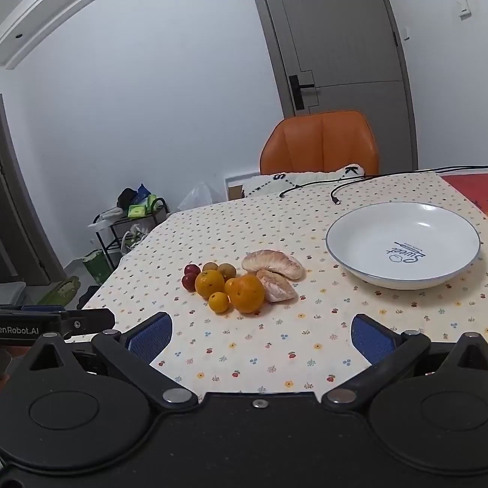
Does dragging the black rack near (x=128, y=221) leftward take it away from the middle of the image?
yes
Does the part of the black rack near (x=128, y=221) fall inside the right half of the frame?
no
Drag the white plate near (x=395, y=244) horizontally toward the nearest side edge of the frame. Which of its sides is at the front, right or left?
right
